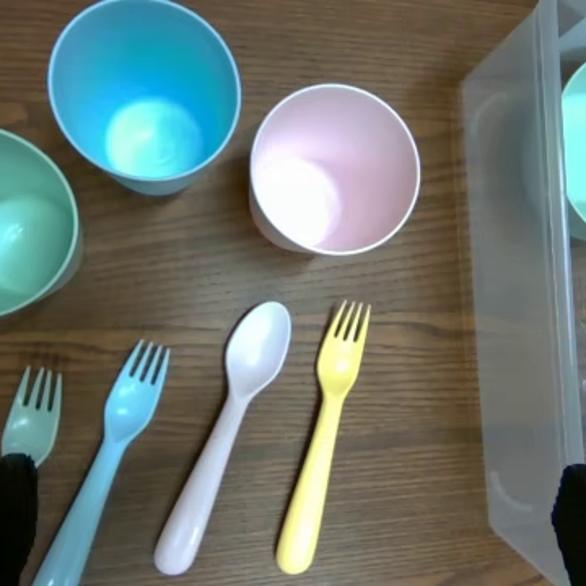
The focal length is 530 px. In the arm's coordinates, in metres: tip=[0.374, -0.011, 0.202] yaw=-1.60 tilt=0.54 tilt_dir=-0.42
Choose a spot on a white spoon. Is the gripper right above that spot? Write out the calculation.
White spoon: at (259, 342)
Going straight down, the gripper lands at: (216, 366)
Error right in the picture ≈ 0.023 m
Error up in the picture ≈ 0.015 m
Picture right, in the arm's axes = (cos(yaw), sin(yaw)) = (cos(-1.60), sin(-1.60)) = (-0.029, -1.000)
Picture up, in the arm's axes = (-sin(yaw), cos(yaw)) = (1.000, -0.029)
Move = error right · picture right + error up · picture up = 0.023 · (-0.029, -1.000) + 0.015 · (1.000, -0.029) = (0.014, -0.023) m
Goal = tip + move = (0.374, -0.011) + (0.014, -0.023) = (0.388, -0.034) m
Distance to move = √(0.014² + (-0.023)²) = 0.027 m
Lined up (within 0.02 m)? 0.027 ≥ 0.02, so no
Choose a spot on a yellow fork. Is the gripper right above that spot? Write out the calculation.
Yellow fork: at (347, 334)
Going straight down, the gripper lands at: (216, 366)
Error right in the picture ≈ 0.077 m
Error up in the picture ≈ 0.018 m
Picture right, in the arm's axes = (cos(yaw), sin(yaw)) = (cos(-1.60), sin(-1.60)) = (-0.029, -1.000)
Picture up, in the arm's axes = (-sin(yaw), cos(yaw)) = (1.000, -0.029)
Move = error right · picture right + error up · picture up = 0.077 · (-0.029, -1.000) + 0.018 · (1.000, -0.029) = (0.016, -0.078) m
Goal = tip + move = (0.374, -0.011) + (0.016, -0.078) = (0.390, -0.089) m
Distance to move = √(0.016² + (-0.078)²) = 0.080 m
Lined up (within 0.02 m)? 0.080 ≥ 0.02, so no
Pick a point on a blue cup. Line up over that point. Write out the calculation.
Blue cup: at (144, 75)
Going straight down, the gripper lands at: (216, 366)
Error right in the picture ≈ -0.041 m
Error up in the picture ≈ 0.152 m
Picture right, in the arm's axes = (cos(yaw), sin(yaw)) = (cos(-1.60), sin(-1.60)) = (-0.029, -1.000)
Picture up, in the arm's axes = (-sin(yaw), cos(yaw)) = (1.000, -0.029)
Move = error right · picture right + error up · picture up = -0.041 · (-0.029, -1.000) + 0.152 · (1.000, -0.029) = (0.153, 0.037) m
Goal = tip + move = (0.374, -0.011) + (0.153, 0.037) = (0.527, 0.026) m
Distance to move = √(0.153² + 0.037²) = 0.157 m
Lined up already (within 0.02 m)? 0.157 ≥ 0.02, so no
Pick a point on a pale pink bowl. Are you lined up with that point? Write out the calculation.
Pale pink bowl: at (336, 163)
Going straight down, the gripper lands at: (216, 366)
Error right in the picture ≈ 0.063 m
Error up in the picture ≈ 0.115 m
Picture right, in the arm's axes = (cos(yaw), sin(yaw)) = (cos(-1.60), sin(-1.60)) = (-0.029, -1.000)
Picture up, in the arm's axes = (-sin(yaw), cos(yaw)) = (1.000, -0.029)
Move = error right · picture right + error up · picture up = 0.063 · (-0.029, -1.000) + 0.115 · (1.000, -0.029) = (0.113, -0.066) m
Goal = tip + move = (0.374, -0.011) + (0.113, -0.066) = (0.487, -0.077) m
Distance to move = √(0.113² + (-0.066)²) = 0.131 m
Lined up (within 0.02 m)? 0.131 ≥ 0.02, so no
